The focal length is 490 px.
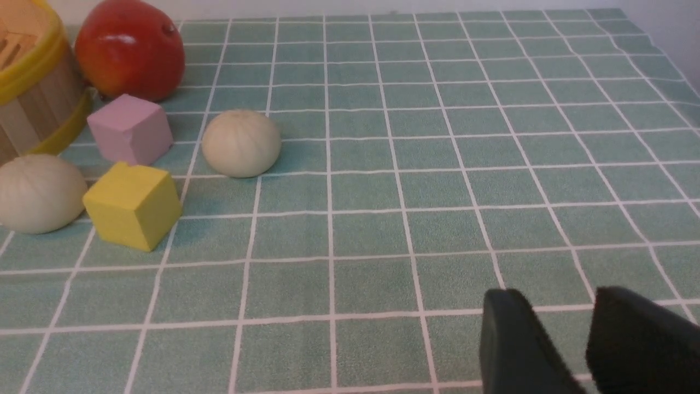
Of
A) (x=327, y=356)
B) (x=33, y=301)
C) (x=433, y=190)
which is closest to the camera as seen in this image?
(x=327, y=356)

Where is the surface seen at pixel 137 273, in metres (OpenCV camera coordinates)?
(-0.127, 0.039, 0.283)

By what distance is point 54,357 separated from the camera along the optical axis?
0.244m

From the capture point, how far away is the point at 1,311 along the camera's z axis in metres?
0.263

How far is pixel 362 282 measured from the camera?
0.281m

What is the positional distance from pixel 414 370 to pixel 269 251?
11.1 cm

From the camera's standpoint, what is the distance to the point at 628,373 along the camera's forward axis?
4.00 inches

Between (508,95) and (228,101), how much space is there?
241 mm

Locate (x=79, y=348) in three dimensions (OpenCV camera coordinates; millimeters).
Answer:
(-140, 71, 248)

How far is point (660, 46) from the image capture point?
57.5 centimetres

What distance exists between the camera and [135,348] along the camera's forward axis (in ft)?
0.815

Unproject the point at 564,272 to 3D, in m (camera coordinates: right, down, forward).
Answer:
(0.118, 0.038, 0.288)

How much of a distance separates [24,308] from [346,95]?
0.281 metres

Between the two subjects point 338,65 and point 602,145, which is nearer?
point 602,145

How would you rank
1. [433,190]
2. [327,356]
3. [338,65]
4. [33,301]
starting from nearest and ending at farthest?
[327,356]
[33,301]
[433,190]
[338,65]

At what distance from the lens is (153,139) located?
348mm

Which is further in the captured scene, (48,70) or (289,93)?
(289,93)

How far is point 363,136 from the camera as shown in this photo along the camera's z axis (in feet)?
1.270

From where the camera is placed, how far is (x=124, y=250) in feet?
0.970

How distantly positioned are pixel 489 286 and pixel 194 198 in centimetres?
19.6

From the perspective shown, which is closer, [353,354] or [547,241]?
[353,354]

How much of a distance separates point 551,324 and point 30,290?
282 mm

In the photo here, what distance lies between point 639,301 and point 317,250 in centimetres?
21.3
